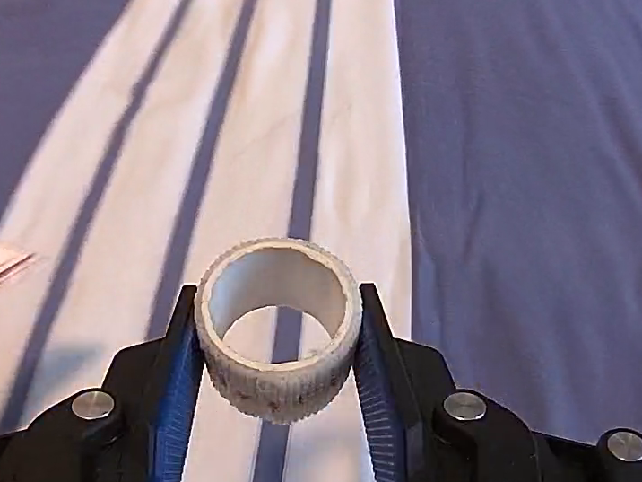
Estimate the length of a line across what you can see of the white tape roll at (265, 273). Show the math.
Actual span ≈ 3.9 cm
Opposite edges: (253, 416), (295, 239)
Span in the image = √((295 − 253)² + (416 − 239)²) = 182 px
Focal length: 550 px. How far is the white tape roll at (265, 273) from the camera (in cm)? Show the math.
Depth = focal length × actual span / span in the image = 550 × 3.9 / 182 = 11.8 cm
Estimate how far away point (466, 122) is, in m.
0.275
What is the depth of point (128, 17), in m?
0.393
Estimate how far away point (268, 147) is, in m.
0.280
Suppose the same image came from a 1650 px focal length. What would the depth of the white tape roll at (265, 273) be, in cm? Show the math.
Depth = focal length × actual span / span in the image = 1650 × 3.9 / 182 = 35.4 cm
